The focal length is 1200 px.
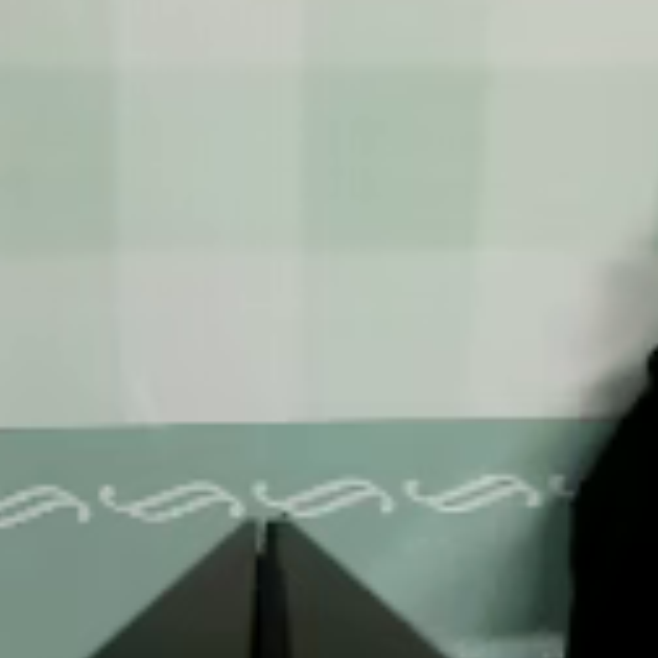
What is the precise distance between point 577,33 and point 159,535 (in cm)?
15.7

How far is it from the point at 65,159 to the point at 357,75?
2.76 inches

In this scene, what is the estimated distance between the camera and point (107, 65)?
267 mm

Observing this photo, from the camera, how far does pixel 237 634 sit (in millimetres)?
150

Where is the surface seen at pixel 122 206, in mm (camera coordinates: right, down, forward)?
(-48, -29, 276)

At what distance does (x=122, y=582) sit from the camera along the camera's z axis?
0.301 meters

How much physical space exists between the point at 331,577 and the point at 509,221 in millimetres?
144

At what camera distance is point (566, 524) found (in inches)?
12.38

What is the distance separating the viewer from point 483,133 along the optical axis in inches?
11.19

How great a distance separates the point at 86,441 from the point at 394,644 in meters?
0.161

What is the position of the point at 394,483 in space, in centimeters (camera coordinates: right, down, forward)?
(1.6, 3.9, 30.4)

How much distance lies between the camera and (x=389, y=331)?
11.58 inches

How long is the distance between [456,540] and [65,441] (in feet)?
0.338

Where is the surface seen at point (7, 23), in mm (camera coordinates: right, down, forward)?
(-71, -68, 261)

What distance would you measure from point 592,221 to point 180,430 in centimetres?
11.2

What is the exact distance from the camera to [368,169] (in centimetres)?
28.3

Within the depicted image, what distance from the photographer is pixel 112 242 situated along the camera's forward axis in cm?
27.8

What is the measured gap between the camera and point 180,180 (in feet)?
0.907
